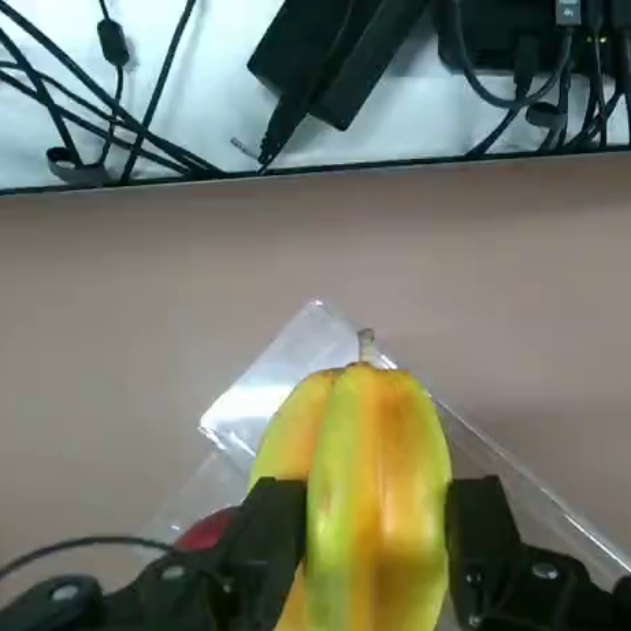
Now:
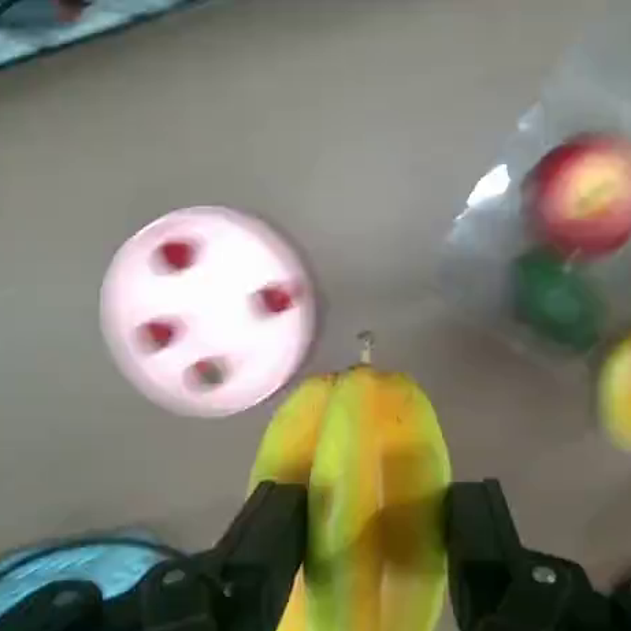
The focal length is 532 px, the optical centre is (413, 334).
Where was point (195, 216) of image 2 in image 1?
out of view
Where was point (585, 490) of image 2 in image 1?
out of view
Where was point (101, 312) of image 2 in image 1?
out of view
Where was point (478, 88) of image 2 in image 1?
[235, 364]
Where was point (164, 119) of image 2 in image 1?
out of view
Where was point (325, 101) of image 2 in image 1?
[38, 342]
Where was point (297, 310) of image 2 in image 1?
out of view
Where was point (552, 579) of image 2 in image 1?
on the gripper
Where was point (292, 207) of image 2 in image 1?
out of view
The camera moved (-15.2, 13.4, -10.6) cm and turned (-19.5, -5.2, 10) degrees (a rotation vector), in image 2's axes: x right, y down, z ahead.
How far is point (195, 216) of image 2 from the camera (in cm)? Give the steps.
In image 1: out of view, so can't triangulate
Depth by eye ~ 50.6 cm
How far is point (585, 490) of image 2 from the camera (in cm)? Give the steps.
In image 1: out of view, so can't triangulate
Depth by eye ~ 54.9 cm
